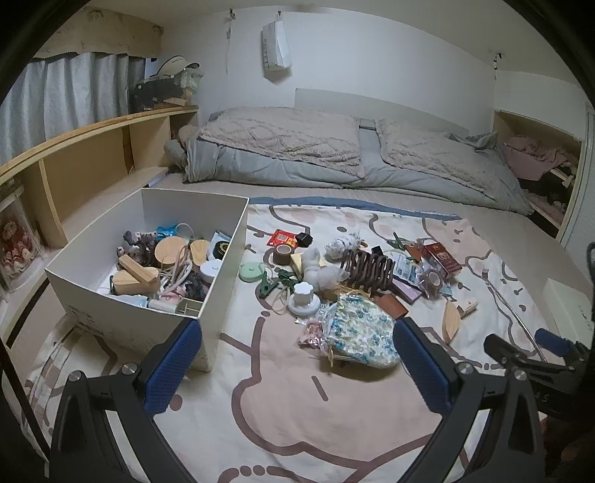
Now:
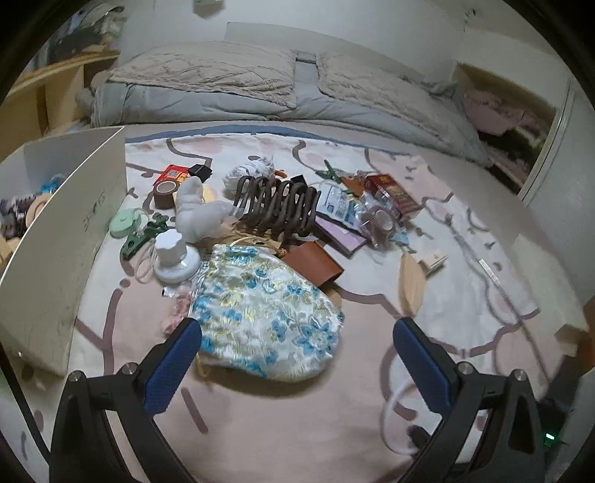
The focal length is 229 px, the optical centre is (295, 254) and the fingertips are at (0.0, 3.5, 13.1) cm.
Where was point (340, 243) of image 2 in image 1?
[406, 295]
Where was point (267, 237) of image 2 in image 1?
[361, 290]
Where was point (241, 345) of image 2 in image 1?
[357, 346]
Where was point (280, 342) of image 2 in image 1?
[376, 346]
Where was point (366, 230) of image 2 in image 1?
[422, 286]
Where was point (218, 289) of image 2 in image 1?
[344, 318]
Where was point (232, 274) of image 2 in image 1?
[350, 310]
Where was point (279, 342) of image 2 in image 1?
[375, 346]
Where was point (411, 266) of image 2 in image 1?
[452, 310]
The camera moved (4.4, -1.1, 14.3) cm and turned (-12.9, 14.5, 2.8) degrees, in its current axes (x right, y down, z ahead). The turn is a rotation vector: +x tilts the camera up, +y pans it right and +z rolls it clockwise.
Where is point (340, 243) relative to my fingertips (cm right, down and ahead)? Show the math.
Match in image 1: (406, 295)
Lens distortion: small
With the camera's turn undone = (406, 295) rotated by (12.9, -14.5, -2.8) degrees = (340, 238)
Parallax in y = 238 − 243 = -5 px, too small to triangulate
Depth ≈ 25.8 cm
Right of the camera = (x − centre x) × depth ÷ focal length = (340 − 295) × 25.8 ÷ 229 = 5.1 cm
Down from the camera = (y − centre y) × depth ÷ focal length = (243 − 254) × 25.8 ÷ 229 = -1.2 cm
From the fingertips = (right, down, depth) − fingertips = (5.1, -1.2, 25.8) − (0.0, 3.5, 13.1) = (5.1, -4.7, 12.7) cm
Between the fingers? no
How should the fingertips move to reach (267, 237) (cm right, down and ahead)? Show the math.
Match in image 1: (361, 290)
Lens distortion: too large to triangulate
Depth ≈ 23.9 cm
Right of the camera = (x − centre x) × depth ÷ focal length = (267 − 295) × 23.9 ÷ 229 = -2.9 cm
Down from the camera = (y − centre y) × depth ÷ focal length = (237 − 254) × 23.9 ÷ 229 = -1.8 cm
From the fingertips = (right, down, depth) − fingertips = (-2.9, -1.8, 23.9) − (0.0, 3.5, 13.1) = (-2.9, -5.3, 10.8) cm
Between the fingers? no
